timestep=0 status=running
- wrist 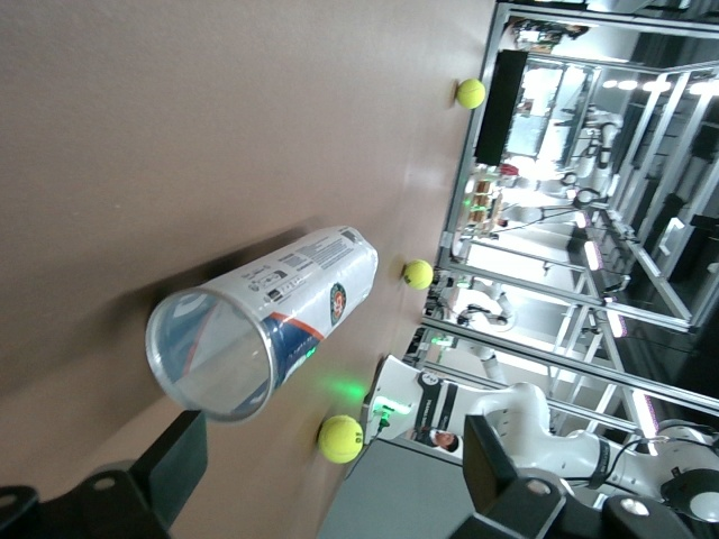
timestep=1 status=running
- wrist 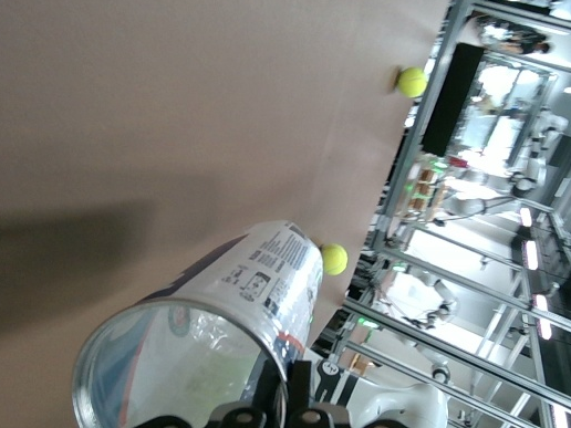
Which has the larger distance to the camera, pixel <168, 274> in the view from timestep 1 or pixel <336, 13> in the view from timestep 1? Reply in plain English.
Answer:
Pixel <336, 13> in the view from timestep 1 is more distant.
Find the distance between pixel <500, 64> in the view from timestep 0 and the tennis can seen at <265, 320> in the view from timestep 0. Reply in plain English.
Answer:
Straight line: 196.7 cm.
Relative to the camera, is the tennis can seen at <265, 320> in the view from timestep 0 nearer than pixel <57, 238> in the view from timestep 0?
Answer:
No
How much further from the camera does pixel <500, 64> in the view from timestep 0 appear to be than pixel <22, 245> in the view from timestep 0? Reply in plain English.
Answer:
168.6 cm more distance.
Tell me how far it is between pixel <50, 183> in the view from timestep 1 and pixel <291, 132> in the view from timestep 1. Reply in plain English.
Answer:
Estimated: 33.9 cm.
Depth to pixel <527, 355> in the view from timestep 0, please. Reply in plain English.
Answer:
The depth is 159.9 cm.
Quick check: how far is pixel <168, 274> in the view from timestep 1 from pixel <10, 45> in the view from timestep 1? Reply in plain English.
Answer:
Somewhere around 23.6 cm.
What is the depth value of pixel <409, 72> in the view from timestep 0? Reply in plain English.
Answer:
59.5 cm or so.
